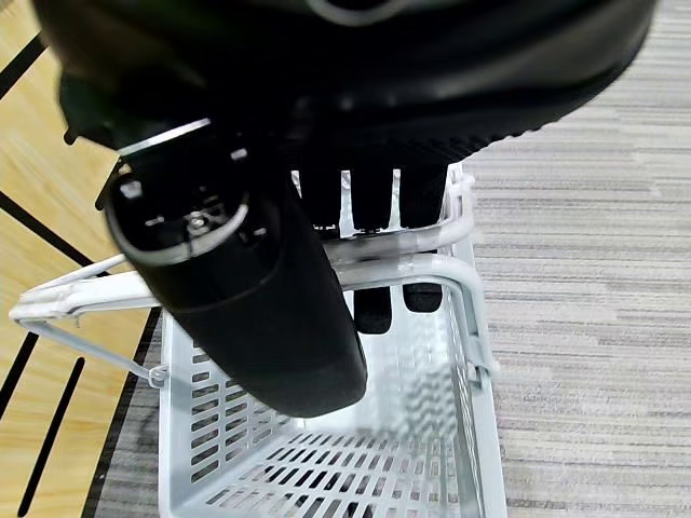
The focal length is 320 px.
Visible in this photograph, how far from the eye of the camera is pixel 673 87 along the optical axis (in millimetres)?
937

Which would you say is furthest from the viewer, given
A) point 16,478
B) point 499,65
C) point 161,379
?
point 16,478

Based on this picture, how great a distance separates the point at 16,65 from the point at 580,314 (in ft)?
3.080

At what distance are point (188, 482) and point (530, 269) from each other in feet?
2.286

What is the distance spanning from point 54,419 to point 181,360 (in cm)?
29.2

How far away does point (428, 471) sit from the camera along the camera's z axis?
1.099ft

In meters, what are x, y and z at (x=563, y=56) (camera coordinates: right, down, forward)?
(0.031, -0.031, 0.047)

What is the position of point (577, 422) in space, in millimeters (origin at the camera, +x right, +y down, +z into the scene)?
(388, 256, 545)

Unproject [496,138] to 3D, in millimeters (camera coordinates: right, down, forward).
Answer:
(29, -25, 63)

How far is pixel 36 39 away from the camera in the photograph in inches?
15.40

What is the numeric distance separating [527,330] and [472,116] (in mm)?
678

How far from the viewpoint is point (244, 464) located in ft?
1.031

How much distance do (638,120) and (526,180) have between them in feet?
1.313

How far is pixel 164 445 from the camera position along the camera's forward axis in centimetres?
26.8

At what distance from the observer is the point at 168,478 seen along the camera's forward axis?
0.870 ft

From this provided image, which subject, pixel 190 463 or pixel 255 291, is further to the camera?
pixel 190 463

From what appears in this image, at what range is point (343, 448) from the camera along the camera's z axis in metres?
0.349

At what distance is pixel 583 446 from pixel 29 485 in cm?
78.4

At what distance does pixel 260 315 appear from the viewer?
6.2cm

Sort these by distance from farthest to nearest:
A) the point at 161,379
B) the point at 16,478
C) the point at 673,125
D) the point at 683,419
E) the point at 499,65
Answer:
1. the point at 673,125
2. the point at 683,419
3. the point at 16,478
4. the point at 161,379
5. the point at 499,65

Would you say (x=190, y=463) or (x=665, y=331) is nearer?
(x=190, y=463)

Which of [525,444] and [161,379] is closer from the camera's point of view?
[161,379]

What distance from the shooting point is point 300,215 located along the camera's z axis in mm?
63
